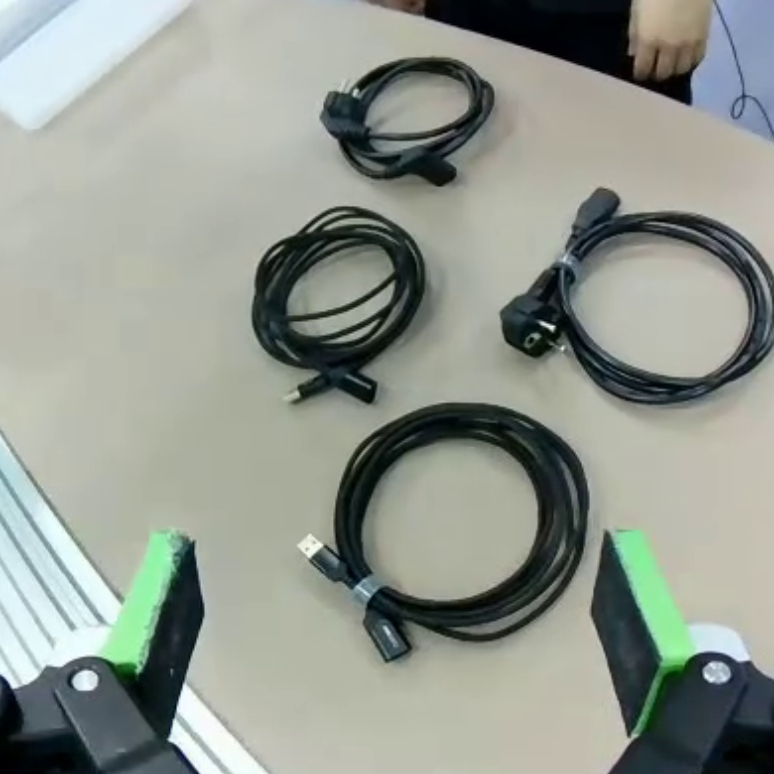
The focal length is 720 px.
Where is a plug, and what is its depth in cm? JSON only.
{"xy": [532, 320], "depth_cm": 46.7}
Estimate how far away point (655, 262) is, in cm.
49.3
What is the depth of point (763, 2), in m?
1.875
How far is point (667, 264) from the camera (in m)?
0.490
